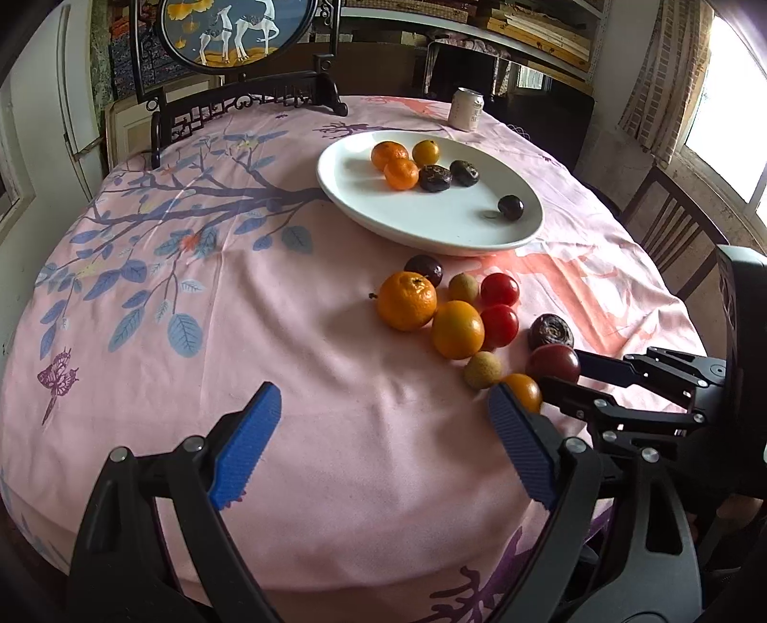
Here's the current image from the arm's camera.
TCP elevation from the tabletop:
1.8 inches
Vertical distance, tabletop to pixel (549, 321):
0.6 inches
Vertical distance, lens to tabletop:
6.7 inches
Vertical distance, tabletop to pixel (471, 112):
1.8 inches
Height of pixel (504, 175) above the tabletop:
1.0 inches
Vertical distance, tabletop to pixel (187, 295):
0.0 inches
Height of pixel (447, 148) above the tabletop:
1.0 inches
